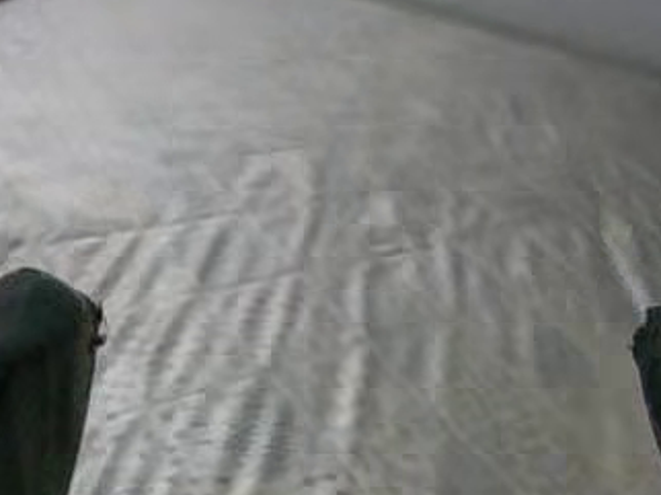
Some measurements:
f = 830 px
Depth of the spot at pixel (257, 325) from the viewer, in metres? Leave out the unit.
0.648
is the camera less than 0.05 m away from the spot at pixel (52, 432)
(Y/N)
N.
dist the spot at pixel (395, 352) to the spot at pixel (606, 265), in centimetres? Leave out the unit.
30.5
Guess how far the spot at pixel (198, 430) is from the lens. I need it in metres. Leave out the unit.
0.547
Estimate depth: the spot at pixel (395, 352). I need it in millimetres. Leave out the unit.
661
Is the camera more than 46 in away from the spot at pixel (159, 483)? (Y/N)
N.
